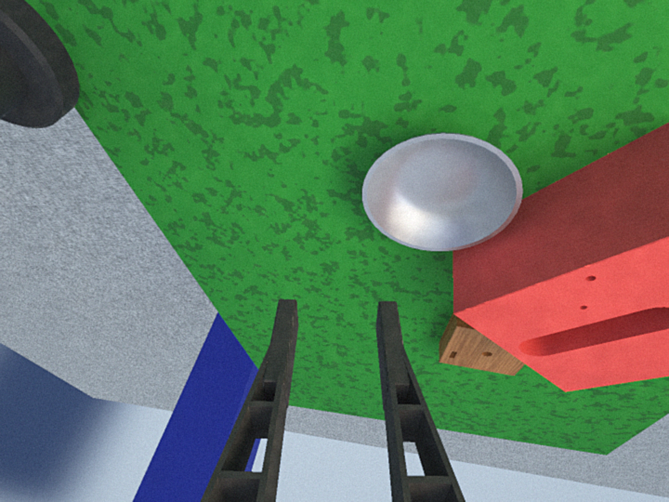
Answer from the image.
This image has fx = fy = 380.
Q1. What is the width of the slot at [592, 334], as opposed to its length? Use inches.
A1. 1

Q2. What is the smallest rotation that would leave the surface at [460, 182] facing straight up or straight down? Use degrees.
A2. 0

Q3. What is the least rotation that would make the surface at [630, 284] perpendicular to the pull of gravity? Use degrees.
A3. 0

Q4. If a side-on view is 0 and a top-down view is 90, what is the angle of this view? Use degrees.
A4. 39

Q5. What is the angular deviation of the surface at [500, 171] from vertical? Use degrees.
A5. 38

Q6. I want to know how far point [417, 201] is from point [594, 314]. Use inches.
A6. 5

